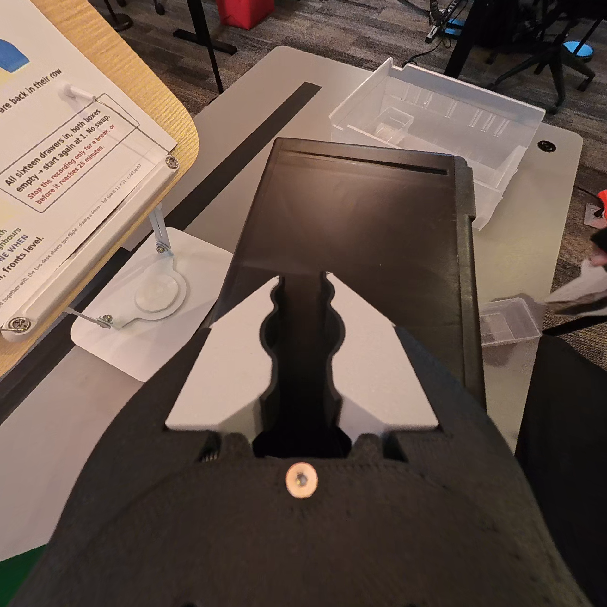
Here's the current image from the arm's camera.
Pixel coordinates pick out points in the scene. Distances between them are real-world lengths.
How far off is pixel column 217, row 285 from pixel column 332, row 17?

approx. 299.0cm

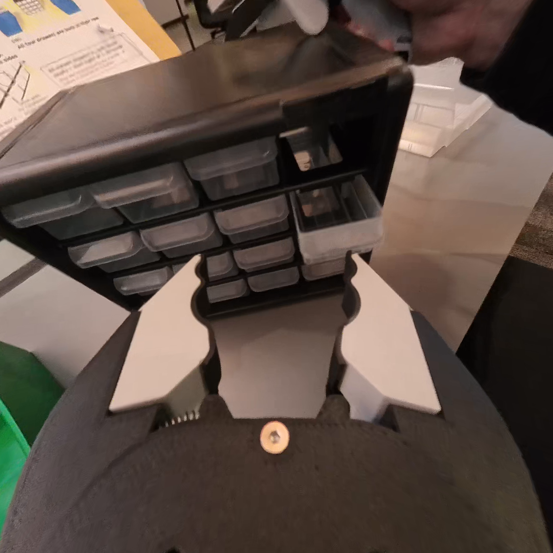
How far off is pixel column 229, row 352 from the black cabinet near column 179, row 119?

approx. 22.8cm

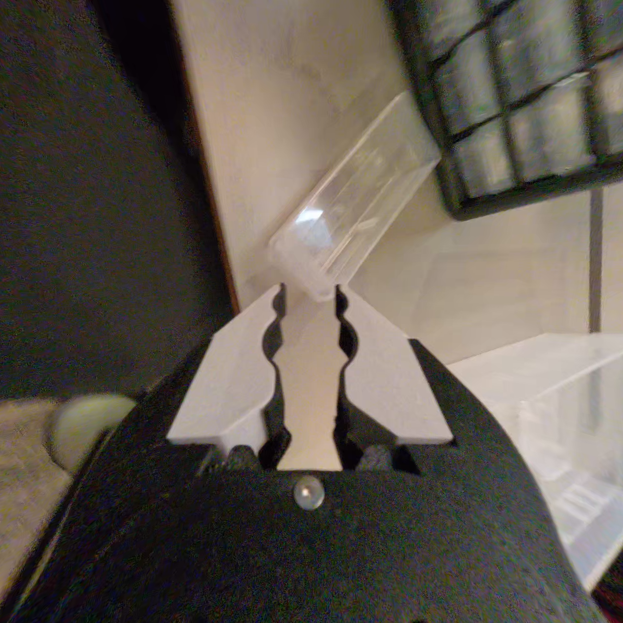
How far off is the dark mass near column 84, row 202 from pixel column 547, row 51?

approx. 30.9cm

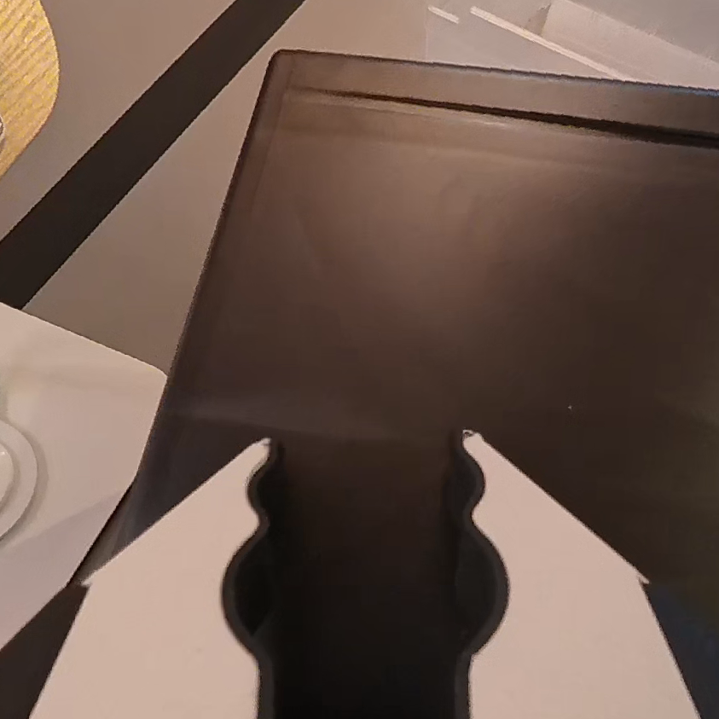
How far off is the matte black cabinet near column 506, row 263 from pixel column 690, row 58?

approx. 48.8cm

